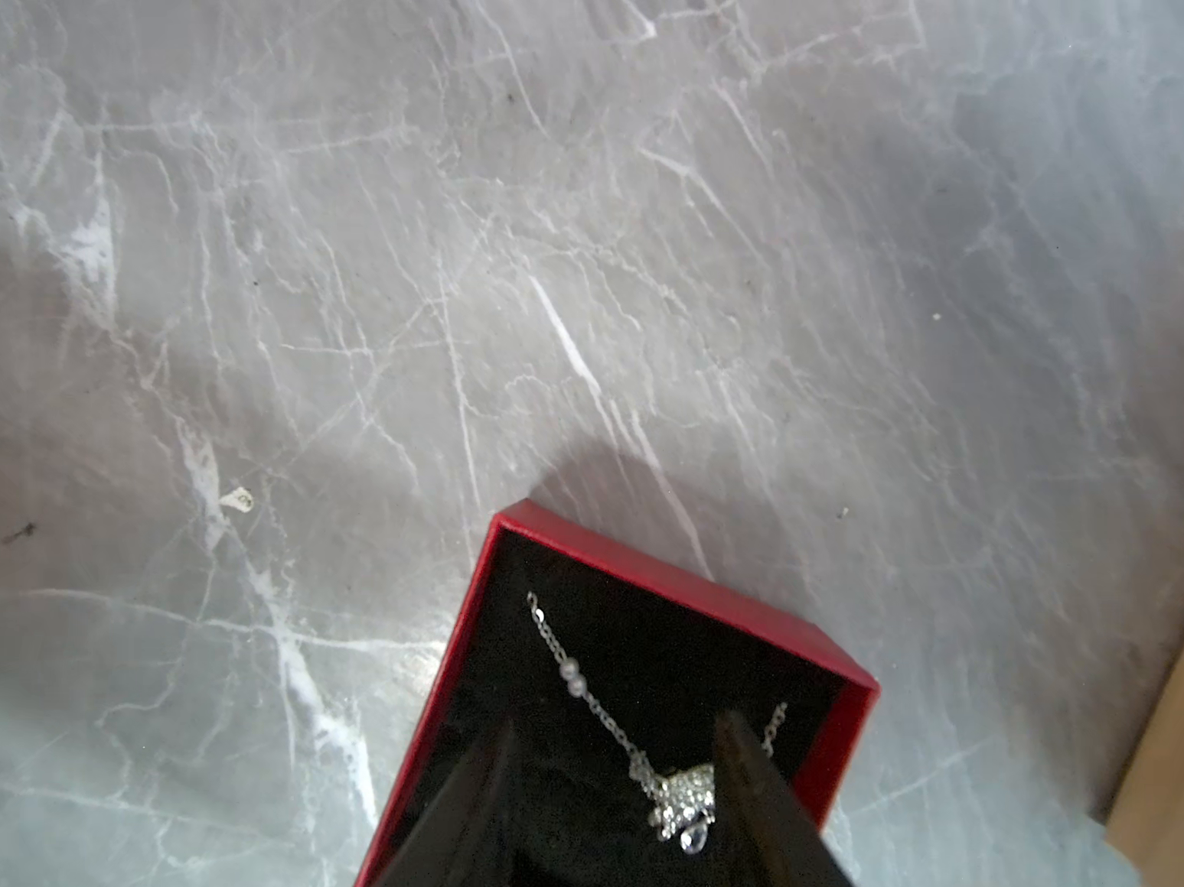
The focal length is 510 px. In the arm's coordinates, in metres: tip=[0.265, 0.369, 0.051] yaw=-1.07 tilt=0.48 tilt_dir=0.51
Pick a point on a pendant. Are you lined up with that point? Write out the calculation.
Pendant: pixel (685, 794)
Spot straight below the gripper: (619, 662)
Gap right in the picture ≈ 0.016 m
Gap up in the picture ≈ -0.027 m
Picture right, in the arm's axes = (cos(yaw), sin(yaw)) = (cos(-1.07), sin(-1.07)) = (0.480, -0.877)
Picture up, in the arm's axes = (-sin(yaw), cos(yaw)) = (0.877, 0.480)
Move = gap right · picture right + gap up · picture up = 0.016 · (0.480, -0.877) + (-0.027) · (0.877, 0.480) = (-0.016, -0.027) m
Goal = tip + move = (0.265, 0.369) + (-0.016, -0.027) = (0.249, 0.342) m
Distance to move = √((-0.016)² + (-0.027)²) = 0.031 m
Lined up (within 0.02 m)? 0.031 ≥ 0.02, so no
